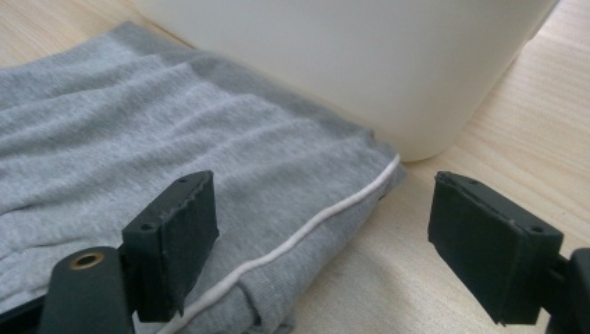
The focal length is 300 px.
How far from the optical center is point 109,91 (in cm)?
18.1

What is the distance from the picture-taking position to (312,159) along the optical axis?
6.00 inches

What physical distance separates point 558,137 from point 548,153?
0.048ft

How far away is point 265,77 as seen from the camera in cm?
18.1

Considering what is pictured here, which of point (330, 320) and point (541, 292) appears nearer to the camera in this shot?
point (541, 292)

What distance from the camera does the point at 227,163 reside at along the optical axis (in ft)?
0.514

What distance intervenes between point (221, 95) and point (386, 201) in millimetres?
113

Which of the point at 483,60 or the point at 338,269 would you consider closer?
the point at 483,60

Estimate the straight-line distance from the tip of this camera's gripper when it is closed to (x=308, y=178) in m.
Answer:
0.034

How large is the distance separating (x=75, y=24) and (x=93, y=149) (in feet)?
0.475

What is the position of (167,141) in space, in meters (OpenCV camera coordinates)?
(-0.070, -0.014, 0.166)

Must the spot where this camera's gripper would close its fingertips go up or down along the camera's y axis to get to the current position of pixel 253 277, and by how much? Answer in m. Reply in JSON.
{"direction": "down", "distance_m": 0.032}

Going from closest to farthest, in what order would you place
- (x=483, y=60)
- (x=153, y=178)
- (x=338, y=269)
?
(x=483, y=60), (x=338, y=269), (x=153, y=178)

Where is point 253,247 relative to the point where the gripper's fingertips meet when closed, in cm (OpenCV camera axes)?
(-2.5, 2.5, 0.6)

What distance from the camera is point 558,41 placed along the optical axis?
0.207m

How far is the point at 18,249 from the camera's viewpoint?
121 mm

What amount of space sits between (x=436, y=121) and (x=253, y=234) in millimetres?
96

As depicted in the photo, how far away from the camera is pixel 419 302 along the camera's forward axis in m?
0.122

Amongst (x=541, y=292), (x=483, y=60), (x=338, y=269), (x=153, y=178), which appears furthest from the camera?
(x=153, y=178)

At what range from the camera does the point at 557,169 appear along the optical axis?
0.154 metres

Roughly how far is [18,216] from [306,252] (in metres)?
0.132

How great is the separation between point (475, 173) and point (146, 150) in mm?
171

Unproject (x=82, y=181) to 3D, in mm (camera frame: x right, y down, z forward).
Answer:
(-106, 7, 151)

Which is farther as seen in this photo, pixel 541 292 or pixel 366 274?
pixel 366 274

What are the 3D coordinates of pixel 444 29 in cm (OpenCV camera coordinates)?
(4.5, -4.2, 9.1)

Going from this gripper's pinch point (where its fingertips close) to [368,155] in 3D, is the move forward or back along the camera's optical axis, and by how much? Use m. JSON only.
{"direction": "forward", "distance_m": 0.036}

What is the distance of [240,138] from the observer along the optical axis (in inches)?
6.51
